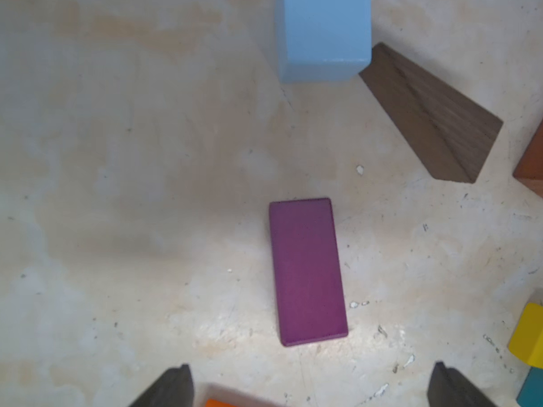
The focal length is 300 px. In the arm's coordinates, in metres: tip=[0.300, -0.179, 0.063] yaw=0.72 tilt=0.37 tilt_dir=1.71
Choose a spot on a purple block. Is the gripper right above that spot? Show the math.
Purple block: at (307, 270)
Where the gripper would land: (286, 321)
Gap right in the image ≈ 0.010 m
Gap up in the image ≈ 0.018 m
Image right, in the arm's axes = (cos(yaw), sin(yaw)) = (cos(0.72), sin(0.72)) = (0.752, 0.659)
Image up, in the arm's axes = (-sin(yaw), cos(yaw)) = (-0.659, 0.752)
Move = gap right * image right + gap up * image up = 0.010 * (0.752, 0.659) + 0.018 * (-0.659, 0.752) = (-0.004, 0.020) m
Goal = tip + move = (0.300, -0.179) + (-0.004, 0.020) = (0.296, -0.159) m
Distance to move = sqrt((-0.004)^2 + 0.020^2) = 0.02040 m
Lined up (within 0.02 m)? 0.02040 >= 0.02, so no
